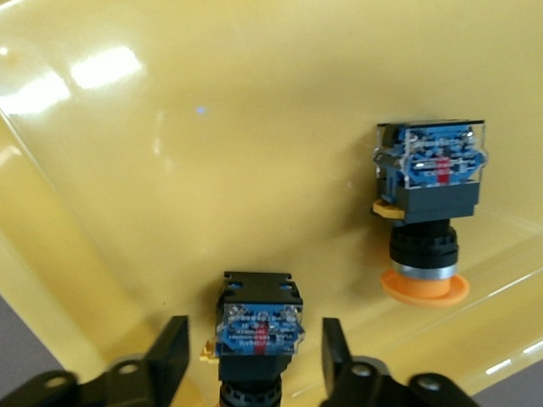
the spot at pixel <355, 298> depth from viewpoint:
0.188 m
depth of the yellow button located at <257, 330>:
0.151 m
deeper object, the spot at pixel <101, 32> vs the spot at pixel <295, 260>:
the spot at pixel <295, 260>
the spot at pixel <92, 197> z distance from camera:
0.157 m
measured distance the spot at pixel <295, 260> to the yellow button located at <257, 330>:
0.040 m
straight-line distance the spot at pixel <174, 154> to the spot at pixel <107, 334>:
0.082 m
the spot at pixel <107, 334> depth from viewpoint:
0.156 m
